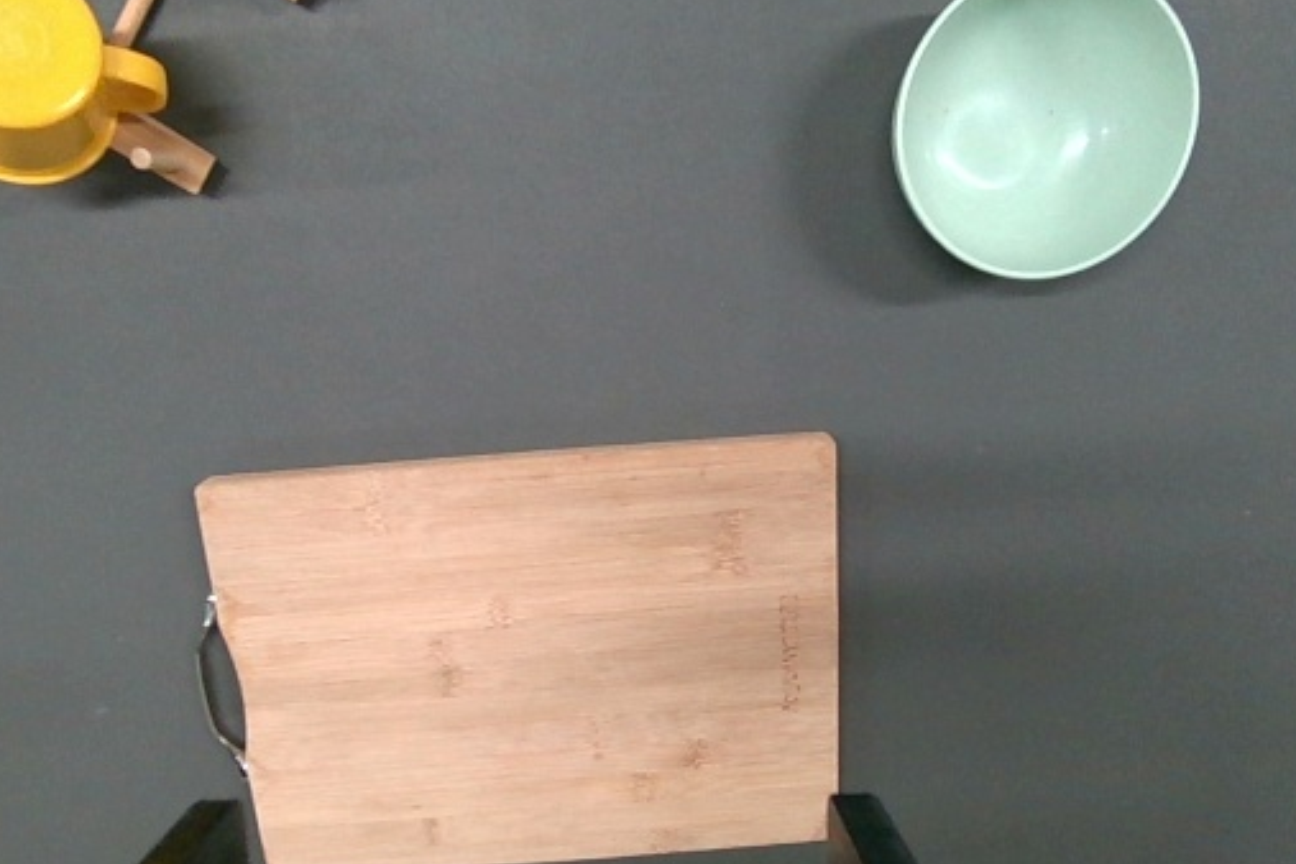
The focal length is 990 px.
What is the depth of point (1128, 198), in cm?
45.7
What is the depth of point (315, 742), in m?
0.548
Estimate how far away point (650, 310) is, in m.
0.501
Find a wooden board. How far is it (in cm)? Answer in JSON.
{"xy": [553, 655], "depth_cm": 53.6}
